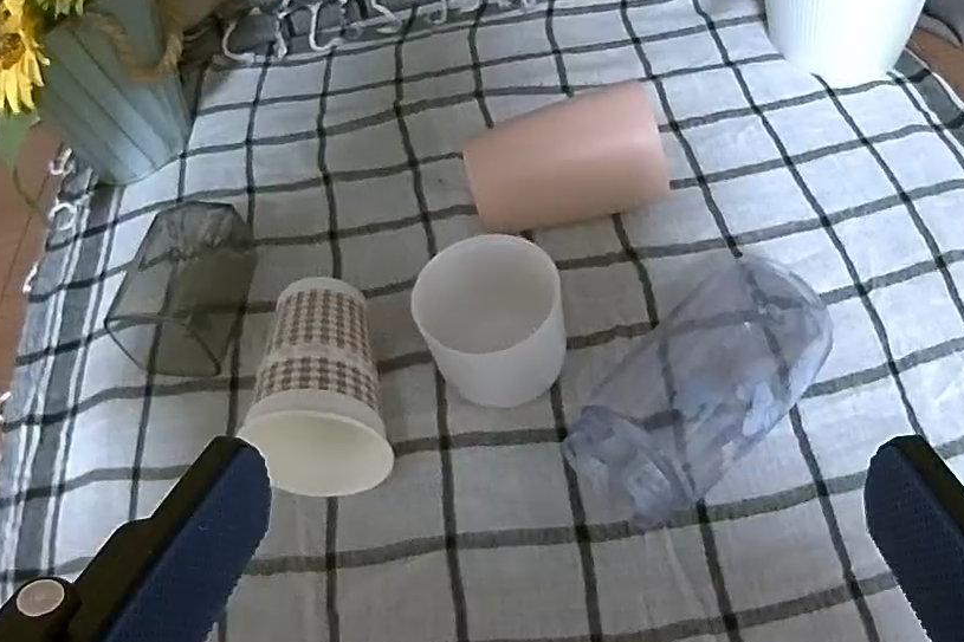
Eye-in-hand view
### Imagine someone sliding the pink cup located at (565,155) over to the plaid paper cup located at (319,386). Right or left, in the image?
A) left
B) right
A

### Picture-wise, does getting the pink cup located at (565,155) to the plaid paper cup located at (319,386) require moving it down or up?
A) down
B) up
A

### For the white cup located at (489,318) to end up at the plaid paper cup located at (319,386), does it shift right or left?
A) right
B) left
B

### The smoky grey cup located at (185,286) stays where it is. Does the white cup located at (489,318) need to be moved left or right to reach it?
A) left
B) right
A

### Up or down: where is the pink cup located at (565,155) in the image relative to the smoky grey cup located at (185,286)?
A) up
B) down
A

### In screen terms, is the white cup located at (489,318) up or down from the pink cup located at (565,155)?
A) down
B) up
A

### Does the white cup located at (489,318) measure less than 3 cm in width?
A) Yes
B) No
B

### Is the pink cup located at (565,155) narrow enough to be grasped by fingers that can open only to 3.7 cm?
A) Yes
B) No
B

